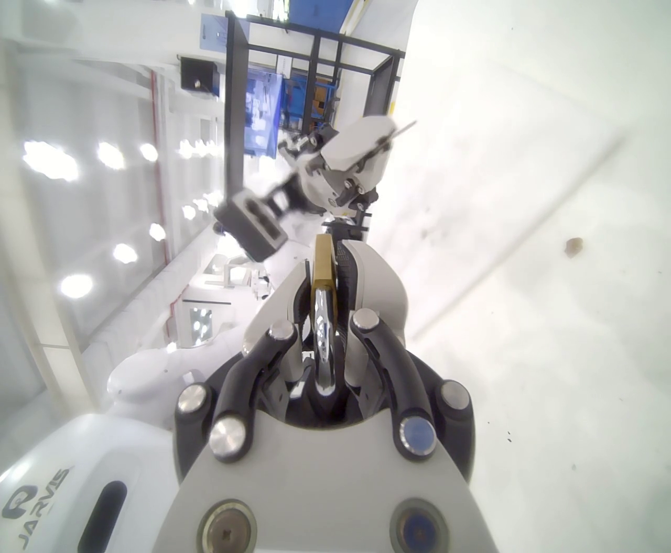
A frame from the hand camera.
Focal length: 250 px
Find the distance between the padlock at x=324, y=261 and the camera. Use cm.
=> Approximately 11.3 cm.
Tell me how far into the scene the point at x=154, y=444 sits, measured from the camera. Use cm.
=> Looks like 28.7 cm.
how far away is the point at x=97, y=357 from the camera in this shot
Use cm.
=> About 340.5 cm from the camera.
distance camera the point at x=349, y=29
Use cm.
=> It's roughly 286.2 cm from the lens.
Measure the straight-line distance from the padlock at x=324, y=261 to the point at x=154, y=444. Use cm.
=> Just about 34.3 cm.
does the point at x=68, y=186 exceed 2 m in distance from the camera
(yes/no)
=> Yes.
